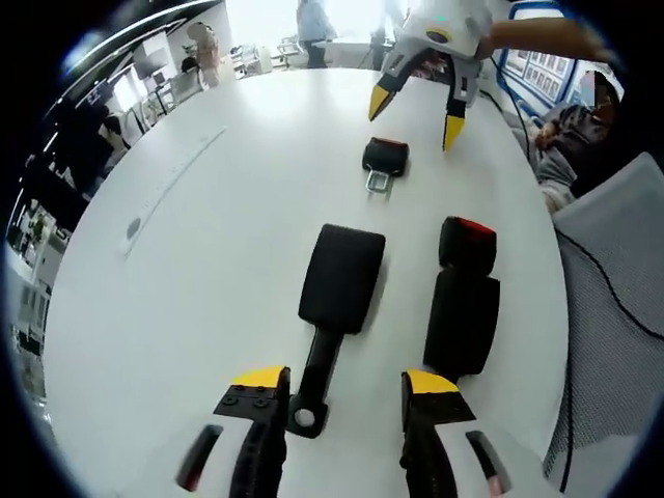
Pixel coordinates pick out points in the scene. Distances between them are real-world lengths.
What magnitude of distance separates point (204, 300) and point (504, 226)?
31.8 centimetres

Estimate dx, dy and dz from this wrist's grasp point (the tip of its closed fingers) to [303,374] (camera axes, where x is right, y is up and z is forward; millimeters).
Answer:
(-30, -16, 22)

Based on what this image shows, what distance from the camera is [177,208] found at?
22.3 cm

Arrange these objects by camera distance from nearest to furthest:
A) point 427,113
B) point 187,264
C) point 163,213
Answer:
1. point 187,264
2. point 163,213
3. point 427,113

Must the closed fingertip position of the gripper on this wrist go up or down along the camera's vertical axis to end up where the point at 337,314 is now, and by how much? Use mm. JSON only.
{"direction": "up", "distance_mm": 27}

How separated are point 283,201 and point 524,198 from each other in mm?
317

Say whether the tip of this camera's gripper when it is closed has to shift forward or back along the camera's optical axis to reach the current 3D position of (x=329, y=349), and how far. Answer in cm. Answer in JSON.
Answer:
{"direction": "forward", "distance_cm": 3.2}

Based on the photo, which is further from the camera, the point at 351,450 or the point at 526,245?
the point at 526,245

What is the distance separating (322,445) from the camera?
11.8 cm

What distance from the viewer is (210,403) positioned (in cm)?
12.7

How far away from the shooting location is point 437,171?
233 mm

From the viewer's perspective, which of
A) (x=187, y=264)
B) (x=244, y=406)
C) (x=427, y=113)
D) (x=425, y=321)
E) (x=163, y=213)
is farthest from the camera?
(x=427, y=113)

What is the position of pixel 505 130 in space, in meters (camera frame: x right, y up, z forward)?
(0.361, 0.297, 0.312)

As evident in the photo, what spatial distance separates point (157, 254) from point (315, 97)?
390 mm

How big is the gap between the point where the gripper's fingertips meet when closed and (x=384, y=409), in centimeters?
5.3

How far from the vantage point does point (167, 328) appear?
0.502 feet

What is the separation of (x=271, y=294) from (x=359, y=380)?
0.096m

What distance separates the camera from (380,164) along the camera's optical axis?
0.695 ft

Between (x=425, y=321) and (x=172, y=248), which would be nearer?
(x=425, y=321)

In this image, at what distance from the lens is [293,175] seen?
23.1cm

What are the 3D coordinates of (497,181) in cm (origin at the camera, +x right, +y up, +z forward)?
(21.4, 11.6, 23.1)

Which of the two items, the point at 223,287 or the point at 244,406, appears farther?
the point at 223,287

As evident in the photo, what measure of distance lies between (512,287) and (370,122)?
0.292 metres

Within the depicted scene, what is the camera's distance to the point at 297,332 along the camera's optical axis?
15.9cm

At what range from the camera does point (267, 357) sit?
0.490 ft

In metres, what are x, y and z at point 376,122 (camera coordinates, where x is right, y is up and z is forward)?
(0.053, 0.218, 0.283)

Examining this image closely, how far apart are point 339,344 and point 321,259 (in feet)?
0.206
